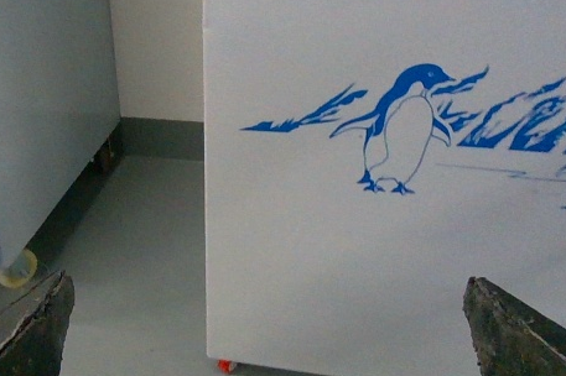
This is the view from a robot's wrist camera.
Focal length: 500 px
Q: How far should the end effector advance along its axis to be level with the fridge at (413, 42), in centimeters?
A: 29.4
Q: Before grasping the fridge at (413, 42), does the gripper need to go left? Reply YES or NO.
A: NO
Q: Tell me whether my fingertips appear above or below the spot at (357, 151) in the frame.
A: below
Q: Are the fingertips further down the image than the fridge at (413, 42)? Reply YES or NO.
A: YES
